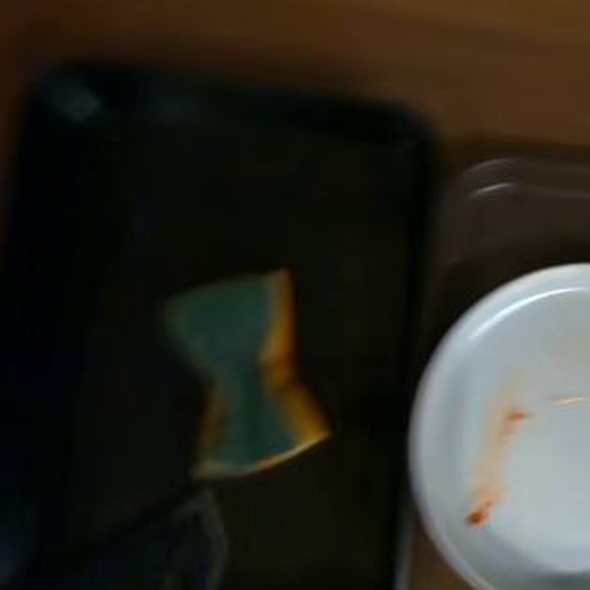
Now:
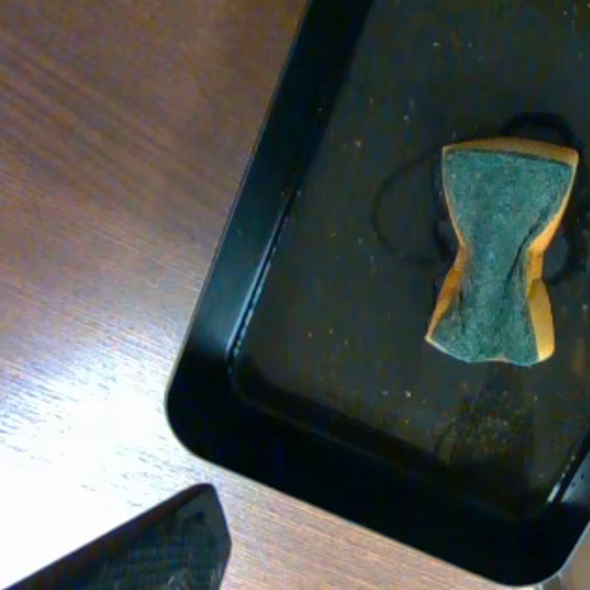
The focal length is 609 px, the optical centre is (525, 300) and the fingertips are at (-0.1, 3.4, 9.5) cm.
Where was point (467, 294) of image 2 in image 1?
[228, 412]
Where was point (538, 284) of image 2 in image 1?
[292, 385]
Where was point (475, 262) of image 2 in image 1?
[222, 383]
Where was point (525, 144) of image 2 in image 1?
[230, 278]
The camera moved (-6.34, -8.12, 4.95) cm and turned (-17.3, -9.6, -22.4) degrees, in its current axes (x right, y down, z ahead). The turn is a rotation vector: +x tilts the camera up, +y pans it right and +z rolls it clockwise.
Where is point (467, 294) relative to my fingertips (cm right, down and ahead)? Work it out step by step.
Match in image 1: (228, 412)
Lens distortion: small
With the camera's turn undone = (228, 412) rotated by (17.3, 9.6, 22.4) degrees = (356, 133)
Shift in y = 133 - 294 = -161 px
Pixels from centre = 133 - 300 = -167 px
Depth = (focal length * move down - pixels from centre * move ahead) / shift = (609 * (-8.12) - (-167) * 4.95) / (-161) = (-4945.08 - (-826.65)) / (-161) = -4118.43 / (-161) = 25.6 cm
Right of the camera = (x - centre x) * depth / focal length = (467 - 525) * 25.6 / 609 = -2.4 cm
Down from the camera = (y - centre y) * depth / focal length = (294 - 300) * 25.6 / 609 = -0.3 cm
Offset = (right, down, depth) - fingertips = (-2.4, -0.3, 25.6) - (-0.1, 3.4, 9.5) = (-2.3, -3.7, 16.1) cm
Is that point where the fingertips would close? no
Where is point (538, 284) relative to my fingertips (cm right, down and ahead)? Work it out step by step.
Match in image 1: (292, 385)
Lens distortion: small
With the camera's turn undone = (292, 385) rotated by (17.3, 9.6, 22.4) degrees = (418, 130)
Shift in y = 130 - 284 = -154 px
Pixels from centre = 130 - 300 = -170 px
Depth = (focal length * move down - pixels from centre * move ahead) / shift = (609 * (-8.12) - (-170) * 4.95) / (-154) = (-4945.08 - (-841.5)) / (-154) = -4103.58 / (-154) = 26.6 cm
Right of the camera = (x - centre x) * depth / focal length = (538 - 525) * 26.6 / 609 = 0.6 cm
Down from the camera = (y - centre y) * depth / focal length = (284 - 300) * 26.6 / 609 = -0.7 cm
Offset = (right, down, depth) - fingertips = (0.6, -0.7, 26.6) - (-0.1, 3.4, 9.5) = (0.7, -4.1, 17.1) cm
Is that point where the fingertips would close? no
